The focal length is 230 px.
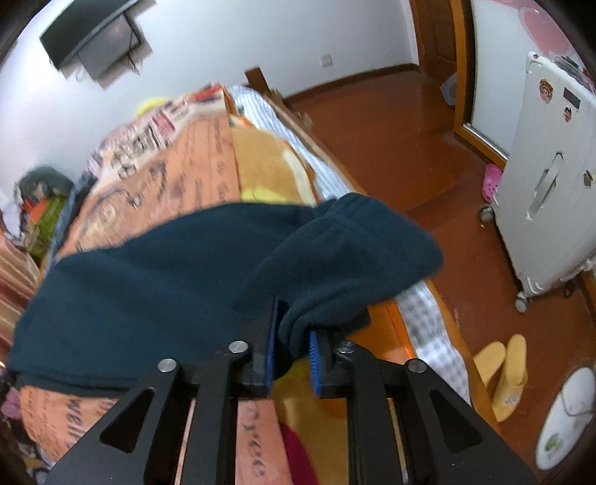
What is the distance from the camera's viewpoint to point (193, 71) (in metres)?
1.04

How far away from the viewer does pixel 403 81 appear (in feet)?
4.14

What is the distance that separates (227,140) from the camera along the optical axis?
29.5cm

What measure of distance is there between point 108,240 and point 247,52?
57.88 inches

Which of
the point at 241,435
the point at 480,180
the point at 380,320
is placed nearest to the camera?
the point at 241,435

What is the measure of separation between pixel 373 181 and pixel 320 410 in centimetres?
89.0

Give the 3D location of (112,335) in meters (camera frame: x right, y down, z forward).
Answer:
(-0.147, 0.073, 0.136)

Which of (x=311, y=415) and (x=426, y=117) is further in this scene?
(x=426, y=117)

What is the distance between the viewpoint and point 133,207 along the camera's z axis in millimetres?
290

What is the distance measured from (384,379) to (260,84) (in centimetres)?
102.1

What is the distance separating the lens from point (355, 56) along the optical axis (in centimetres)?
124.2

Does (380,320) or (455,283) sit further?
(455,283)

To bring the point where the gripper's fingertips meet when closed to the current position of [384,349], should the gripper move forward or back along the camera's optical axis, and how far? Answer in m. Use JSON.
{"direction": "forward", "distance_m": 0.024}

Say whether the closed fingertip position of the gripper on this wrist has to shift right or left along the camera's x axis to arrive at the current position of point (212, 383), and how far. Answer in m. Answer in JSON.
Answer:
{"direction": "left", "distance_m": 0.024}

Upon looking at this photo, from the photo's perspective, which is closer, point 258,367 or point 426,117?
point 258,367

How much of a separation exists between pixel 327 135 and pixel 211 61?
905 millimetres

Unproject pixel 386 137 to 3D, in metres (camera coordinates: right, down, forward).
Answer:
(0.473, -0.544, 0.977)

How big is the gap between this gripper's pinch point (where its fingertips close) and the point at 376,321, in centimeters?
7.8

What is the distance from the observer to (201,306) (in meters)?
0.15

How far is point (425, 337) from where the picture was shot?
0.623 ft

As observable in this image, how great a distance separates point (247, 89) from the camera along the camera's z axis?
0.71m

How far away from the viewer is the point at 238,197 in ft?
0.74

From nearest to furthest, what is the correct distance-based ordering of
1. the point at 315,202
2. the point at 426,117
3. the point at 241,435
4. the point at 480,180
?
the point at 241,435 < the point at 315,202 < the point at 480,180 < the point at 426,117

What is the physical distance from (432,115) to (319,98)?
793 mm

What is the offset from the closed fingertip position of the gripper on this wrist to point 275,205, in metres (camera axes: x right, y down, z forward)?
(-0.015, -0.073, 0.069)

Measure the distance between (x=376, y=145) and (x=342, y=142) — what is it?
17.9cm

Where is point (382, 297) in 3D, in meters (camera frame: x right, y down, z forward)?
(0.045, 0.024, 0.104)
